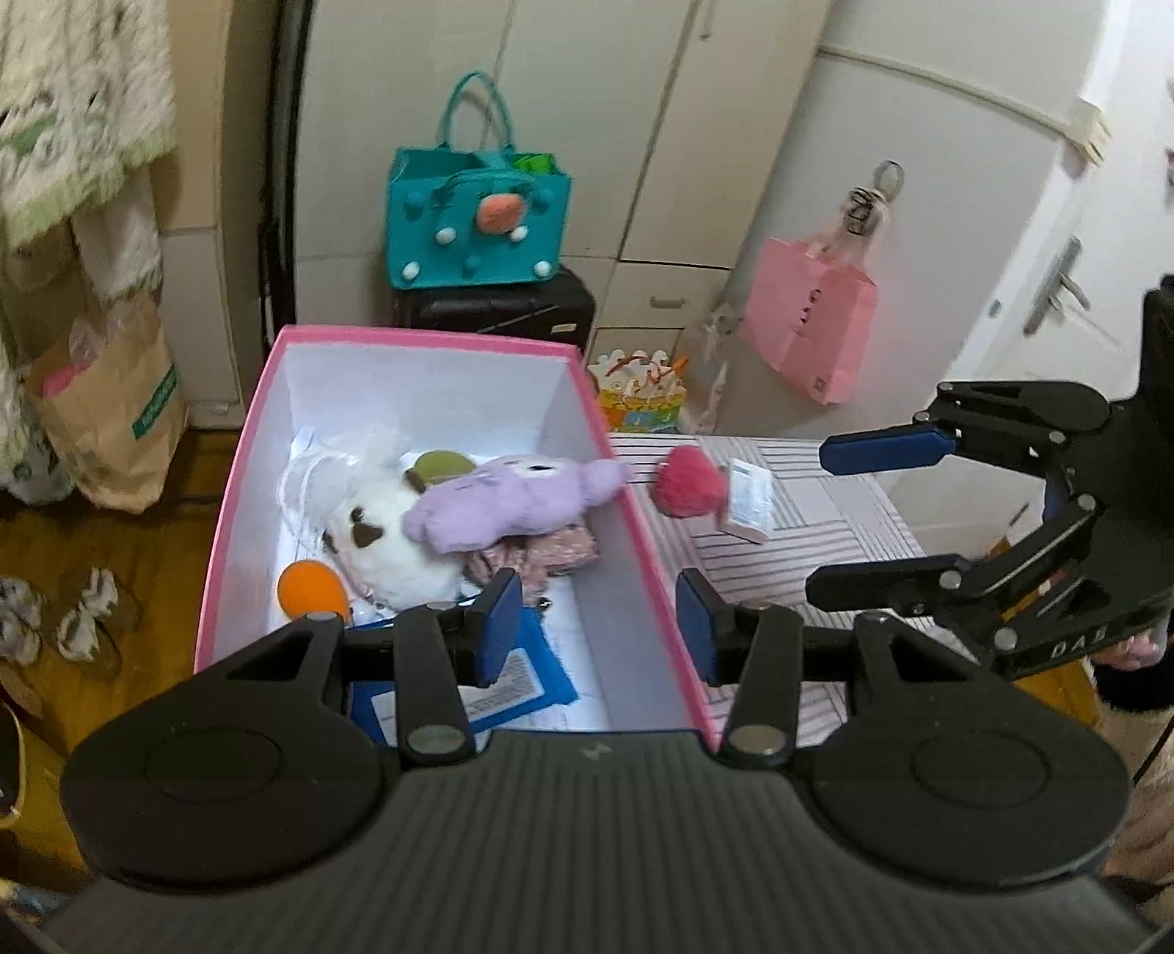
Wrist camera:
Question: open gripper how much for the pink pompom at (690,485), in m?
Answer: 0.059 meters

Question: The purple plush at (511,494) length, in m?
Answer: 0.122 meters

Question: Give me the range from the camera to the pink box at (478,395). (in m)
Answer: 0.383 meters

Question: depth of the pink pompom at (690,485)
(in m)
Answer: 0.425 meters

